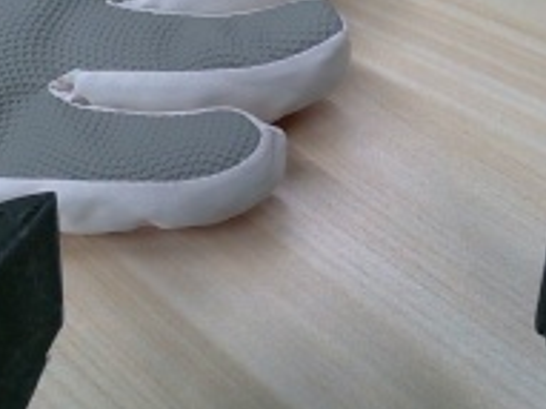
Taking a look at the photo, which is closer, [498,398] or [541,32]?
[498,398]

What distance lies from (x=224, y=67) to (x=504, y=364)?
0.087m

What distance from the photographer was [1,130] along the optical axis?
0.436 ft

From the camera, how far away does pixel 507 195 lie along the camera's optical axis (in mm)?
150

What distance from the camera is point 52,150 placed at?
130mm

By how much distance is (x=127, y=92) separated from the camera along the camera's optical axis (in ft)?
0.458

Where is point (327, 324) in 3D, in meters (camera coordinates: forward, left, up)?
(0.138, -0.012, -0.026)

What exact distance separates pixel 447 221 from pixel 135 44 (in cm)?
8.3

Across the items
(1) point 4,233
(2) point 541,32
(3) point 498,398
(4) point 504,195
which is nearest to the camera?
(1) point 4,233

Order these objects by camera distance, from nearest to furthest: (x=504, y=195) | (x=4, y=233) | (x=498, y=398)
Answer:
(x=4, y=233), (x=498, y=398), (x=504, y=195)

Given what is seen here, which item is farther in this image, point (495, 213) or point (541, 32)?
point (541, 32)

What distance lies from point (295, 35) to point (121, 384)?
8.6 centimetres

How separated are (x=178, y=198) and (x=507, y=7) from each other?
0.112 metres

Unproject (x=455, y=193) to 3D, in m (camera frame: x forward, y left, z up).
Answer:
(0.151, -0.043, 0.003)

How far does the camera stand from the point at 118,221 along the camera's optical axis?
132mm

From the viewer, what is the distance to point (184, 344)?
0.451 ft

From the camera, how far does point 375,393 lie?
0.131 m

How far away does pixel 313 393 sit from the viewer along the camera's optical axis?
5.19 inches

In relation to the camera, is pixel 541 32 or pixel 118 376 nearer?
pixel 118 376

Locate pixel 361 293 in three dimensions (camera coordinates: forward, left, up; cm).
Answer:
(14.1, -2.0, -2.0)

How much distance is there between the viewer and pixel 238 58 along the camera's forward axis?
0.454 feet

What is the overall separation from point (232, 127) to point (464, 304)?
6.4 centimetres
